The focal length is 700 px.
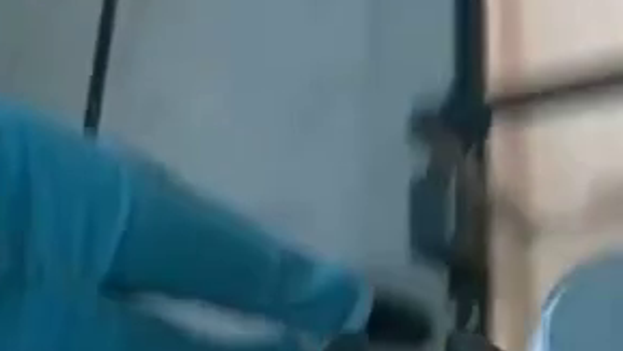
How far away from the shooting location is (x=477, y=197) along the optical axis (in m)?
0.398

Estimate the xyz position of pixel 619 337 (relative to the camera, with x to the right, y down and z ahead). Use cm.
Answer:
(9.5, 5.0, 20.7)

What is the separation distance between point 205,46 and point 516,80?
5.220ft

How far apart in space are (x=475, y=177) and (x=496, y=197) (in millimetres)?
17

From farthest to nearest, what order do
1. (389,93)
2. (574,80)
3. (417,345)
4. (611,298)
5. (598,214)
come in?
(389,93) → (417,345) → (574,80) → (598,214) → (611,298)

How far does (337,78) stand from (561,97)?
124.7 cm

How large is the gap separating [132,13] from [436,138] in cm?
193.7

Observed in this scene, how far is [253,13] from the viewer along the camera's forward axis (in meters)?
1.869

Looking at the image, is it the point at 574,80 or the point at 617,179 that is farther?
the point at 574,80

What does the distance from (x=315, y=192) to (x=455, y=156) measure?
3.821 ft

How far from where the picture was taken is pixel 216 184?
1.743m

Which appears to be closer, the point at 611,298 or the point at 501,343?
the point at 611,298

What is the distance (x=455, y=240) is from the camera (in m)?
0.365

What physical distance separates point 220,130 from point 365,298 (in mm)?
687

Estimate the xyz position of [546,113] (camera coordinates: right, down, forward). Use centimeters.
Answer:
(13.6, -3.6, 40.2)

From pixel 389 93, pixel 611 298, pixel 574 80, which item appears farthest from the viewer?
pixel 389 93

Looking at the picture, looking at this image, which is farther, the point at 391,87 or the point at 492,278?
the point at 391,87

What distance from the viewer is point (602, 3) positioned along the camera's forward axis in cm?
40.6

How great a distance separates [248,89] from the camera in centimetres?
178.9

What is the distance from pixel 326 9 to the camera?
1728 millimetres

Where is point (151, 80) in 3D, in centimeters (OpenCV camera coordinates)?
(-44.4, -26.1, 202.0)

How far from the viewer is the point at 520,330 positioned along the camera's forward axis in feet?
1.196

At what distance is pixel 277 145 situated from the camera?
167.3cm
